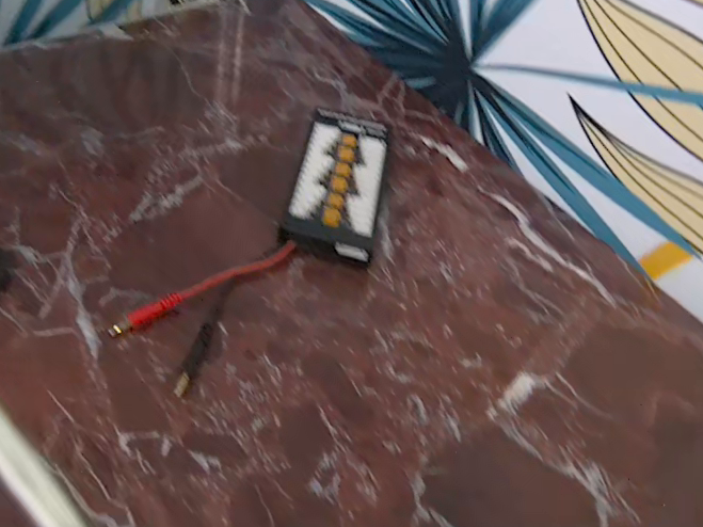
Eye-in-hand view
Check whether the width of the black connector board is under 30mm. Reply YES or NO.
NO.

